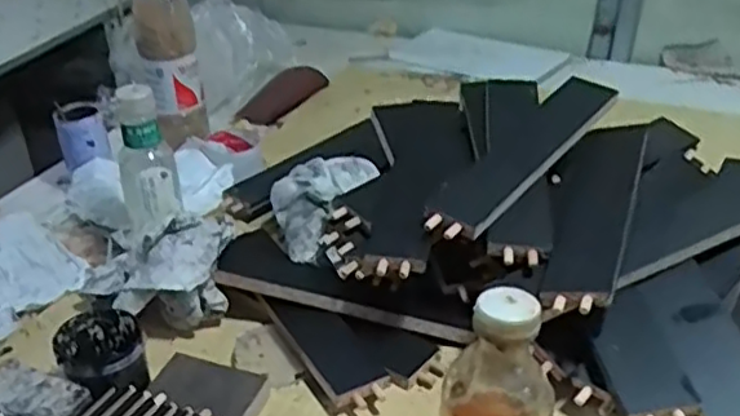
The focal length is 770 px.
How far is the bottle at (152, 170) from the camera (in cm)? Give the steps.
Edge pixels: (126, 85), (158, 234)
Physical span ≈ 16.9 cm
Span in pixels = √((158 − 126)² + (234 − 85)²) = 152 px
Depth = focal length × physical span ÷ span in pixels = 770 × 16.9 ÷ 152 = 85.6 cm
